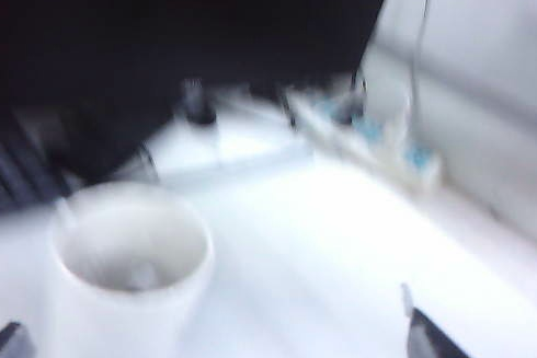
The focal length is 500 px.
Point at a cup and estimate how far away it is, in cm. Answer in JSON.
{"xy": [130, 267], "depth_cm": 30.1}
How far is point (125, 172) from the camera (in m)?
0.495
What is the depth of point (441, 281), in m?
0.492
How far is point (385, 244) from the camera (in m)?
0.520
